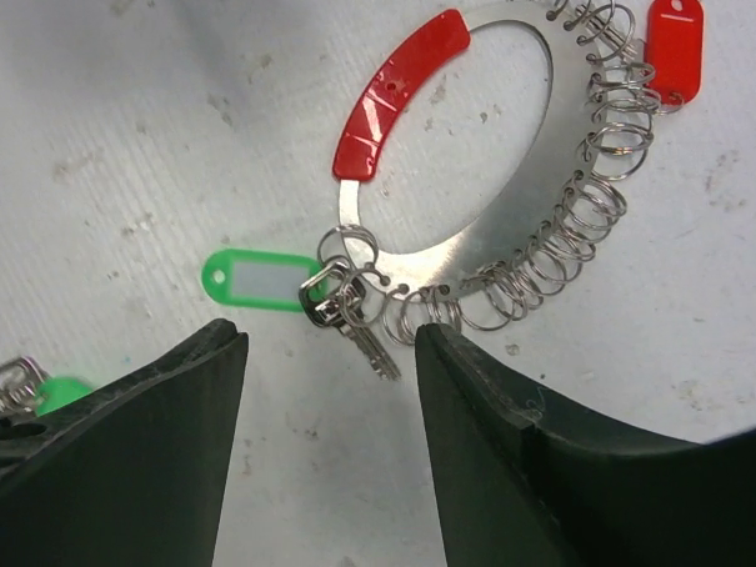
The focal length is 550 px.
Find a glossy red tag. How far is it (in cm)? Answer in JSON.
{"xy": [671, 54], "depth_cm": 21.8}
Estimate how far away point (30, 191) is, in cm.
21.6
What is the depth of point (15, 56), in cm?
21.7
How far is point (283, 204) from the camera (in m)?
0.217
